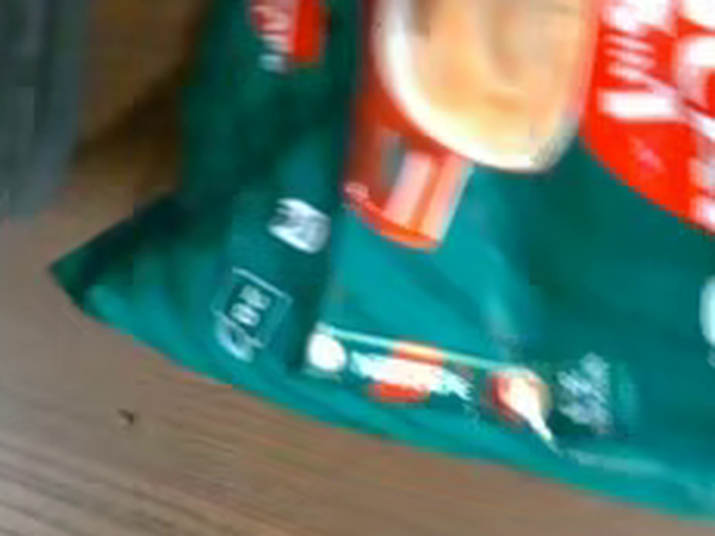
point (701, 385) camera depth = 20.9 cm.
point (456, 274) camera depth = 20.0 cm.
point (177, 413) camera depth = 32.3 cm.
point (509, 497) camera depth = 29.3 cm.
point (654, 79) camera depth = 21.5 cm.
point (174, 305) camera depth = 24.4 cm.
